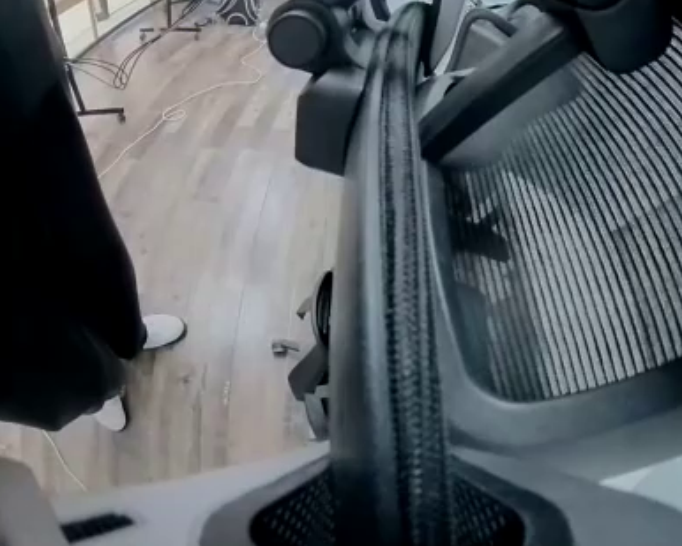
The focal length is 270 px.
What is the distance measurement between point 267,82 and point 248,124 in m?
0.508

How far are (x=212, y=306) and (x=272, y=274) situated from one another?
0.274 m

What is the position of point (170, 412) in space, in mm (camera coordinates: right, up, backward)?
(-648, -477, -858)

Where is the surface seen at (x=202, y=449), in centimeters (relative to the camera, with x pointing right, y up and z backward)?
(-53.1, -60.4, -82.2)

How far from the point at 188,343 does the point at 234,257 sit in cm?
39.7

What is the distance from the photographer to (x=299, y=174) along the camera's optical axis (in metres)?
1.416

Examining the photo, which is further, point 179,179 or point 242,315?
point 179,179

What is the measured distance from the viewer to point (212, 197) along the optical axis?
1.267m

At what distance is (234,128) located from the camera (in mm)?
1481

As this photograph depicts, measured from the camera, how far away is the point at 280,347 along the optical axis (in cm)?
102.0

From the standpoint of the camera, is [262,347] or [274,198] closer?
[262,347]

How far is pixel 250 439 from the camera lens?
871 mm

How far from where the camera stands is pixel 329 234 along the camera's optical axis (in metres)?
1.292

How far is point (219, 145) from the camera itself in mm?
1407

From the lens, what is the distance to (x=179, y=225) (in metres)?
1.178

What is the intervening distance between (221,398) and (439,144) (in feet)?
3.398

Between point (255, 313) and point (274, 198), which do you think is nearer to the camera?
point (255, 313)

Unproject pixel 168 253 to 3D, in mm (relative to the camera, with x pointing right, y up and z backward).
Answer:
(-743, 97, -1116)

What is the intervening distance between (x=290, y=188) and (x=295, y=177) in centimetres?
7.7

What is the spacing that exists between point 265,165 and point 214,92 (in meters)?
0.783

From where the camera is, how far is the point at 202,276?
43.36 inches
